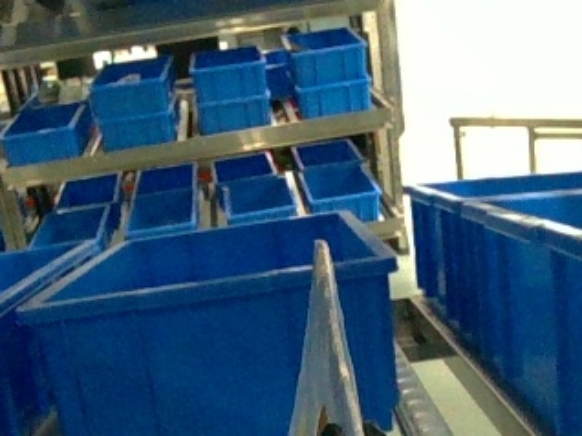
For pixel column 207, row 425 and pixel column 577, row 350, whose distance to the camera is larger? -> pixel column 207, row 425
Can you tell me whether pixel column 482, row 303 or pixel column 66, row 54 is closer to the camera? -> pixel column 482, row 303
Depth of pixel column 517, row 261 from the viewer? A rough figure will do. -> 63 centimeters
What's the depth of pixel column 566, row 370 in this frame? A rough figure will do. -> 52 centimeters
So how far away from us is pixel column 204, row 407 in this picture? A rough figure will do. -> 68 centimeters
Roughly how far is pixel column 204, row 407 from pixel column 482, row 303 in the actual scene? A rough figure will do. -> 30 centimeters
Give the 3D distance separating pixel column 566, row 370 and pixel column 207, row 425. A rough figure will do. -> 33 centimeters
